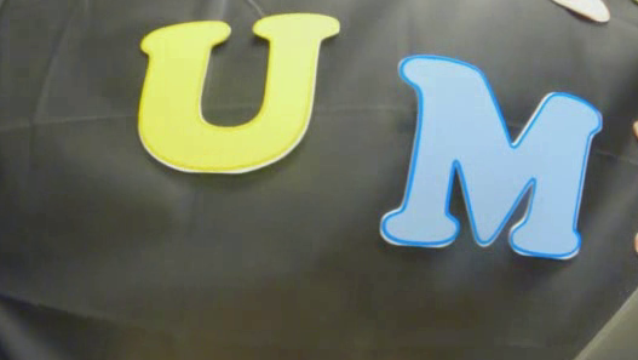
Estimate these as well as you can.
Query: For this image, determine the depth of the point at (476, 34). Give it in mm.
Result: Approximately 590 mm.
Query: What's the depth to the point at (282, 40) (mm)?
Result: I'd say 601 mm.
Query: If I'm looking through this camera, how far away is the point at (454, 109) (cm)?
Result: Estimated at 56.5 cm.
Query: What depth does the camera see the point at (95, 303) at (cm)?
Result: About 56.0 cm.
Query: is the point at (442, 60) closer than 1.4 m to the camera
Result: yes
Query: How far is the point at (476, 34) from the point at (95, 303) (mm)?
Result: About 835 mm apart.
